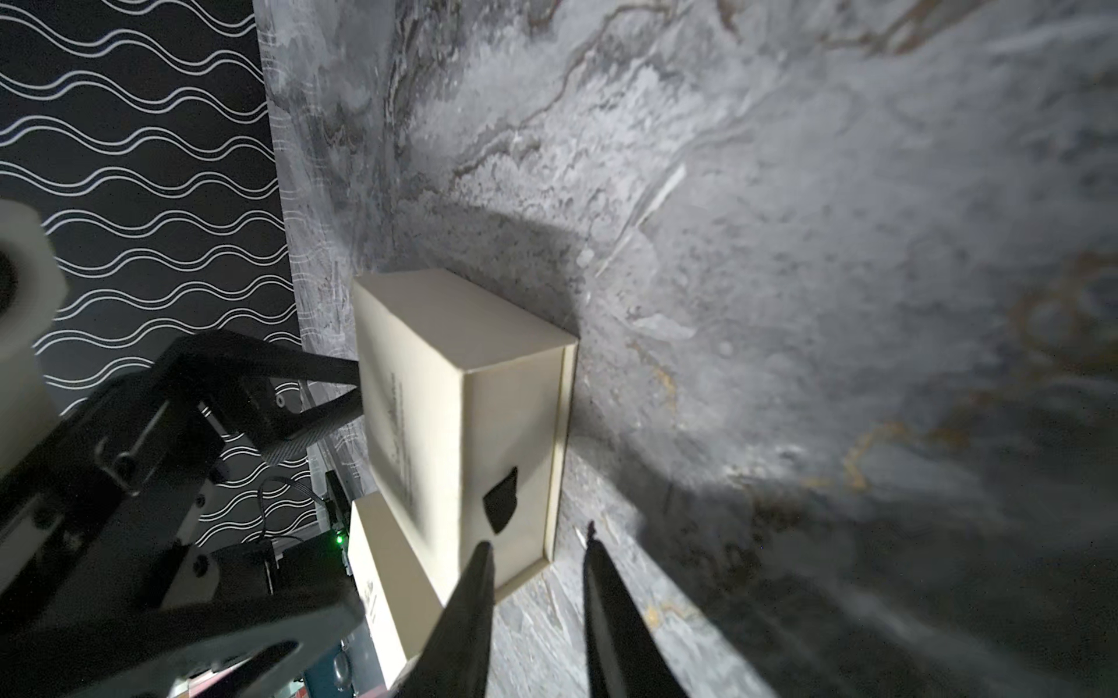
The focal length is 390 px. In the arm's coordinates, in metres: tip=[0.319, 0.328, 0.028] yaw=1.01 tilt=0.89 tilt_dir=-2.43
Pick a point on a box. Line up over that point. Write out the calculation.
Box: pixel (467, 367)
Going straight down, the gripper lands at: (603, 525)
Offset right in the picture ≈ -0.011 m
Offset up in the picture ≈ 0.046 m
Picture right, in the arm's axes = (cos(yaw), sin(yaw)) = (cos(1.01), sin(1.01)) = (0.532, 0.847)
Picture up, in the arm's axes = (-sin(yaw), cos(yaw)) = (-0.847, 0.532)
Move = offset right * picture right + offset up * picture up = -0.011 * (0.532, 0.847) + 0.046 * (-0.847, 0.532) = (-0.045, 0.015) m
Target = tip + move = (0.319, 0.328) + (-0.045, 0.015) = (0.274, 0.343) m
Length of the move = sqrt((-0.045)^2 + 0.015^2) = 0.047 m
Lined up before moving (within 0.02 m)? 0.047 >= 0.02, so no
